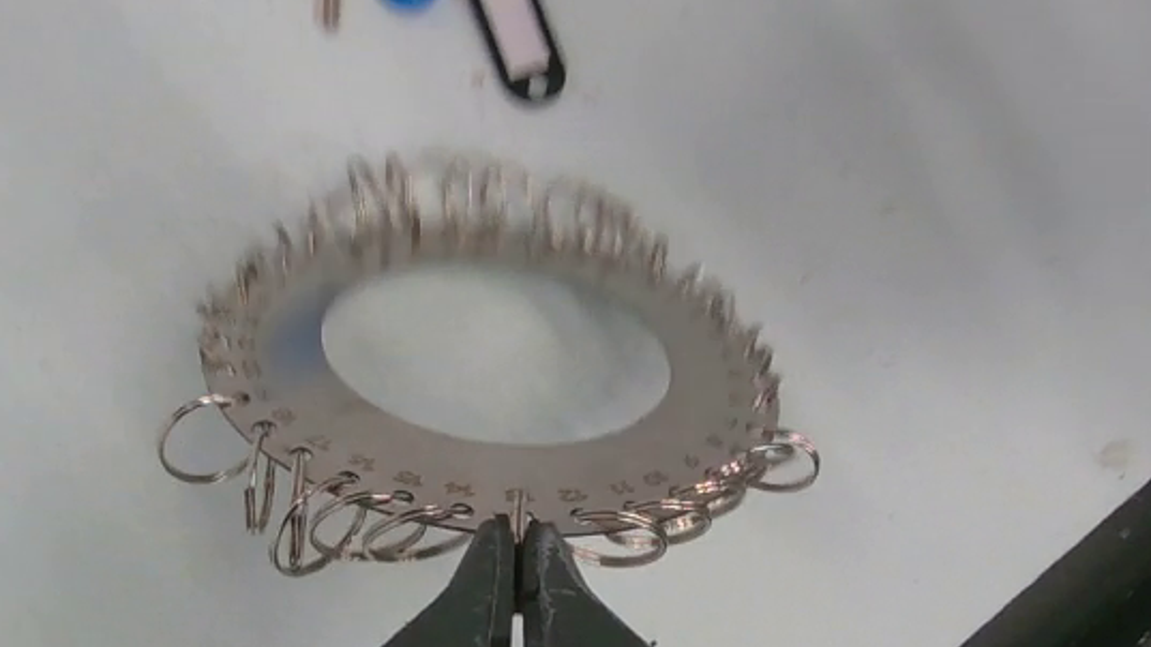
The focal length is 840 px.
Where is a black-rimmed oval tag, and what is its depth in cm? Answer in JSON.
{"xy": [511, 18], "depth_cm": 26.6}
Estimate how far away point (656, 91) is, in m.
0.273
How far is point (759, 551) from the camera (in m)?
0.274
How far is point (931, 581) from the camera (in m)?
0.283
